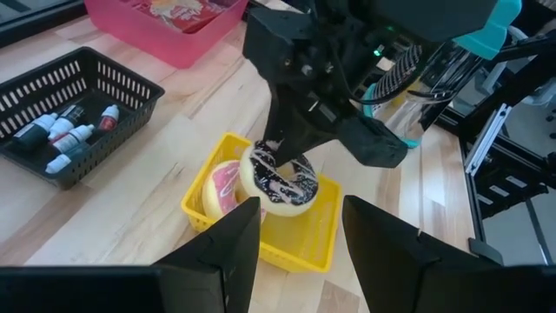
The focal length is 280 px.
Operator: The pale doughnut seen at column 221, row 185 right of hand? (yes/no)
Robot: No.
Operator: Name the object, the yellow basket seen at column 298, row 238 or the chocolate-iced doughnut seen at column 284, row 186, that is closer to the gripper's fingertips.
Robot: The chocolate-iced doughnut.
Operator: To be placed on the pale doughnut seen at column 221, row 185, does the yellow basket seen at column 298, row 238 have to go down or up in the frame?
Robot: Up.
